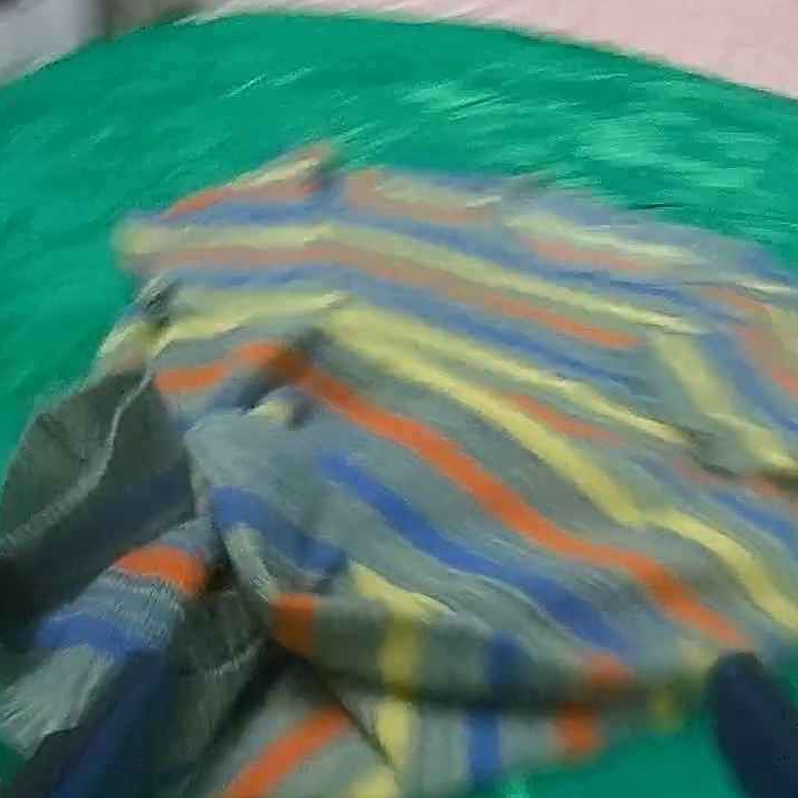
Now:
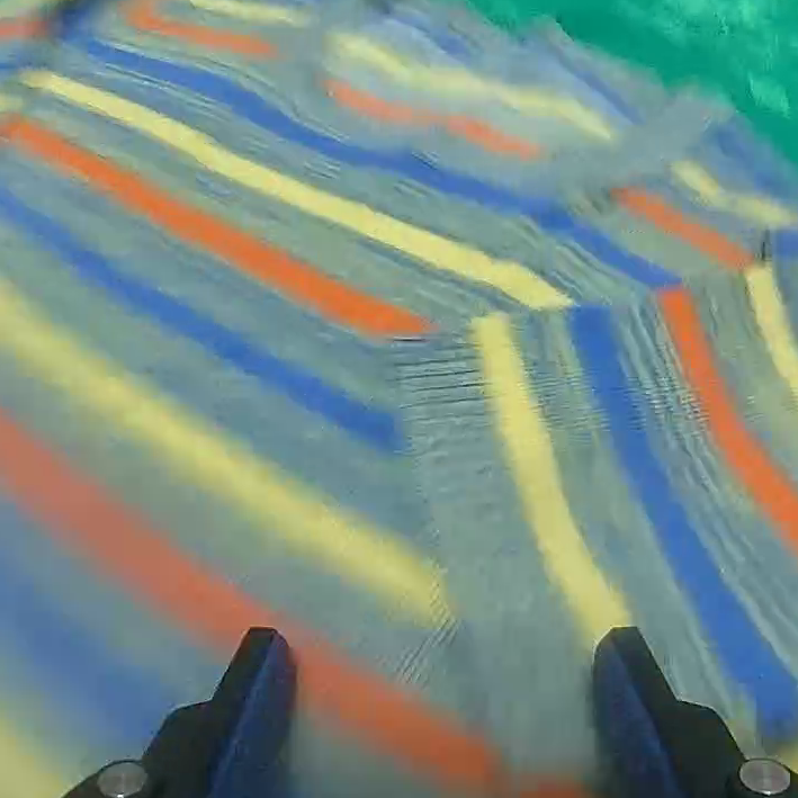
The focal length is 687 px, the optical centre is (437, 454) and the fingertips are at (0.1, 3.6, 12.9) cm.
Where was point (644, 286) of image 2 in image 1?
[732, 323]
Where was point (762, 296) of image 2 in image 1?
[793, 324]
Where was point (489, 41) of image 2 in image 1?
[603, 214]
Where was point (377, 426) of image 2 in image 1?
[637, 383]
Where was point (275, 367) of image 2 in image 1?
[574, 362]
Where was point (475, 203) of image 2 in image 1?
[632, 293]
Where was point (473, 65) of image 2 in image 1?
[603, 229]
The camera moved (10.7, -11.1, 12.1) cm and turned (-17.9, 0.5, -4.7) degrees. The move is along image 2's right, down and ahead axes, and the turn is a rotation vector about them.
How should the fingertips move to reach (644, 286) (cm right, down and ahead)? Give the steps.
Match in image 1: (732, 323)
Lens distortion: large, but it mostly cancels out here
Corrected for the turn = (732, 323) rotated by (17.9, -0.5, 4.7) degrees = (778, 108)
Disparity in y = 108 - 286 = -178 px
Pixels from centre = 108 - 454 = -346 px
Depth = (focal length · move down - pixels from centre · move ahead) / disparity = (687 · (-11.1) - (-346) · 12.1) / (-178) = (-7625.7 - (-4186.6)) / (-178) = -3439.1 / (-178) = 19.3 cm
Right of the camera ≈ 6.1 cm
Down from the camera ≈ -5.0 cm
Offset = (right, down, depth) - fingertips = (6.1, -5.0, 19.3) - (0.1, 3.6, 12.9) = (6.0, -8.6, 6.4) cm
Between the fingers? no
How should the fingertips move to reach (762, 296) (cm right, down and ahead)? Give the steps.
Match in image 1: (793, 324)
Lens distortion: large, but it mostly cancels out here
Corrected for the turn = (793, 324) rotated by (17.9, -0.5, 4.7) degrees = (844, 115)
Disparity in y = 115 - 296 = -181 px
Pixels from centre = 115 - 454 = -339 px
Depth = (focal length · move down - pixels from centre · move ahead) / disparity = (687 · (-11.1) - (-339) · 12.1) / (-181) = (-7625.7 - (-4101.9)) / (-181) = -3523.8 / (-181) = 19.5 cm
Right of the camera ≈ 10.2 cm
Down from the camera ≈ -5.0 cm
Offset = (right, down, depth) - fingertips = (10.2, -5.0, 19.5) - (0.1, 3.6, 12.9) = (10.1, -8.6, 6.6) cm
Between the fingers? no
